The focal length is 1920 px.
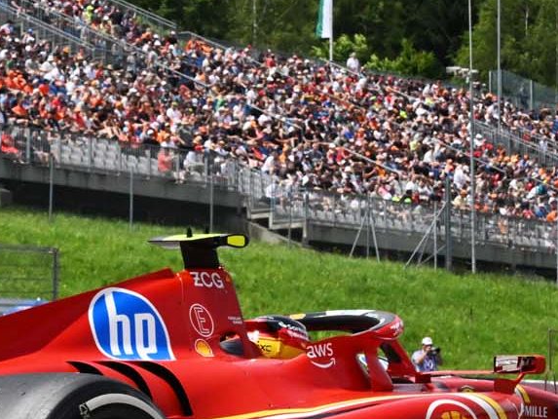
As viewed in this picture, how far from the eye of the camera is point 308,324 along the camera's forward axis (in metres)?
9.60

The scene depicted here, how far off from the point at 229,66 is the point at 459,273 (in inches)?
445

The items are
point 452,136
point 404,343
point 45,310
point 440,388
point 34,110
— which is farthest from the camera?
point 452,136

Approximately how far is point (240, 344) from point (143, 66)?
38851 mm

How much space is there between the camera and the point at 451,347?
35.1 meters

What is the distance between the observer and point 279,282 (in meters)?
35.5

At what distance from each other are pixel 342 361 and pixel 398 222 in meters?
32.5

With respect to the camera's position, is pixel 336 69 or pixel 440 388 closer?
pixel 440 388

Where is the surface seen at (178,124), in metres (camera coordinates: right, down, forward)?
(-2.21, -1.88, 42.25)

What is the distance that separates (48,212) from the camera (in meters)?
36.4

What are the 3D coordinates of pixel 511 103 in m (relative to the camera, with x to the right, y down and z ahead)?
(6.82, -3.10, 56.48)

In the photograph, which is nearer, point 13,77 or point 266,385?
point 266,385

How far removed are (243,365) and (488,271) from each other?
34.1 meters

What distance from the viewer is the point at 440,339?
116 feet

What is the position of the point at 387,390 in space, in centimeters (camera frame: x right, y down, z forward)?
(47, 79, 849)

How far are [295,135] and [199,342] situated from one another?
120 ft

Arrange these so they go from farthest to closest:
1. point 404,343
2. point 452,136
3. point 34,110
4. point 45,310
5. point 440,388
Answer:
point 452,136 > point 34,110 > point 404,343 > point 440,388 > point 45,310

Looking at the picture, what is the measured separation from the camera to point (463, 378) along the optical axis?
9.88m

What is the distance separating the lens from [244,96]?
45.7 meters

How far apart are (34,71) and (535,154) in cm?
1606

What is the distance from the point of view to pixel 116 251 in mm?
34620

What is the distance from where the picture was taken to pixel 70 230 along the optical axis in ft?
116

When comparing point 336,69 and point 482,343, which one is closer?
point 482,343
